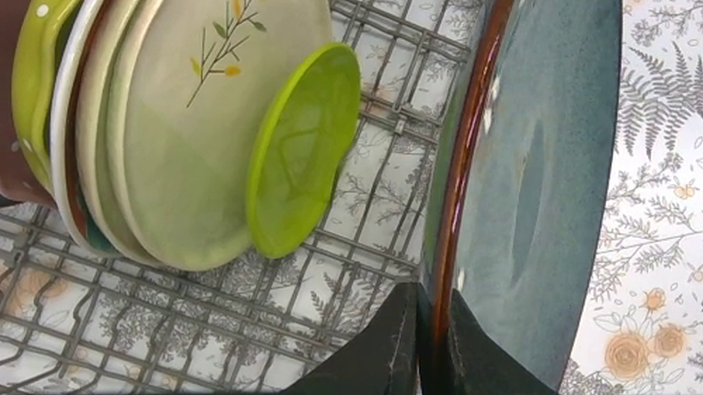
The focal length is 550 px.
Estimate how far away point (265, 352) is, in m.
0.433
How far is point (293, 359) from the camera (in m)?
0.436
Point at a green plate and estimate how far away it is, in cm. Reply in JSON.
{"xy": [308, 128], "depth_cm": 39.8}
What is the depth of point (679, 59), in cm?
49.8
